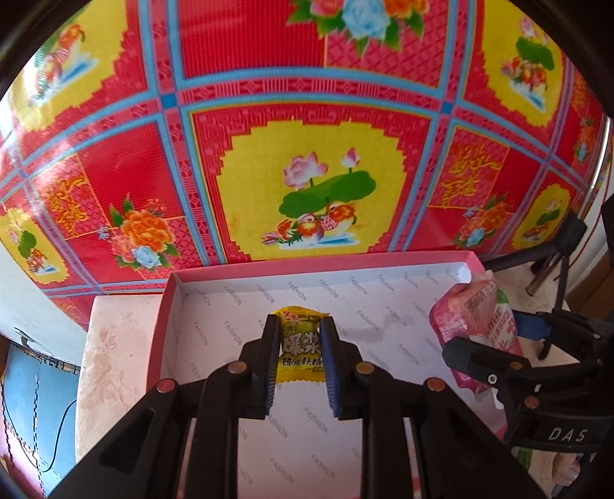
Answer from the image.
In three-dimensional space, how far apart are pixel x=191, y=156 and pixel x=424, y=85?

130 millimeters

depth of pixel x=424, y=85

83 millimeters

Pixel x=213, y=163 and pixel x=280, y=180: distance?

38 millimeters

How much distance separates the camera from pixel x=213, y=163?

113 millimeters

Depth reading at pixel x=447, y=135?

105 millimeters

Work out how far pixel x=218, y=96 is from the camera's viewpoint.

85 millimeters

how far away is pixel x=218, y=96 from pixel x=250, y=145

32 millimeters

